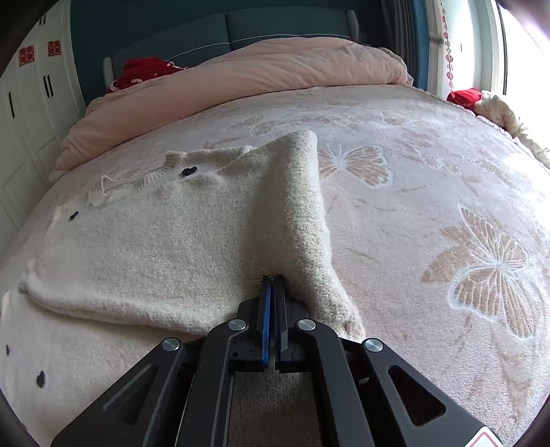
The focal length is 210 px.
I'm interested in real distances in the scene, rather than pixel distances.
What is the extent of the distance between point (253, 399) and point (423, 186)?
0.720 feet

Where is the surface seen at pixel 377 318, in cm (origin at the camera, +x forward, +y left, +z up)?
(10.5, -5.8, -4.9)

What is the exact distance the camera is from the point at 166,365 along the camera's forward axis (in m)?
0.053

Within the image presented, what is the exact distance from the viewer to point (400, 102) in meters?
0.471

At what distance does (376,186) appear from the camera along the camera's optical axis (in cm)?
17.6

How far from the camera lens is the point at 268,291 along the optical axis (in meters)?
0.099

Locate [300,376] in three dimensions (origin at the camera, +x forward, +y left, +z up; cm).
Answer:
(8.2, -1.1, -6.7)

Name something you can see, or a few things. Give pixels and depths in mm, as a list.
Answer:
- small cream knitted sweater [144, 248]: 153 mm
- rumpled peach quilt [240, 75]: 561 mm

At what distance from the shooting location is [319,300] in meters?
0.091

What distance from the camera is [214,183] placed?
0.191 meters

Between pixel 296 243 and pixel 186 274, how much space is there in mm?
76

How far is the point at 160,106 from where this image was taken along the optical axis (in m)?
0.519

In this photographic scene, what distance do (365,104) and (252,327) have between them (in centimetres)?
54.8

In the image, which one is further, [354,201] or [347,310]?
[354,201]

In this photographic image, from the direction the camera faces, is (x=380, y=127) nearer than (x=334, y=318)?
No

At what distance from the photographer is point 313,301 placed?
9.2 centimetres

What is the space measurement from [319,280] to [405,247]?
3.28 inches

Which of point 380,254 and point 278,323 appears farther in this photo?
point 380,254
